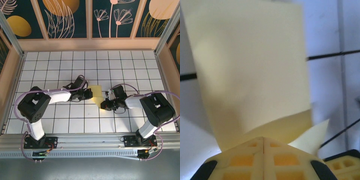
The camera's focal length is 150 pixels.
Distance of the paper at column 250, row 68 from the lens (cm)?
~11.1 cm

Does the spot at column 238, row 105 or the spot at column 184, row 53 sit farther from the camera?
The spot at column 238, row 105

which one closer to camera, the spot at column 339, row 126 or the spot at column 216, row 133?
The spot at column 216, row 133

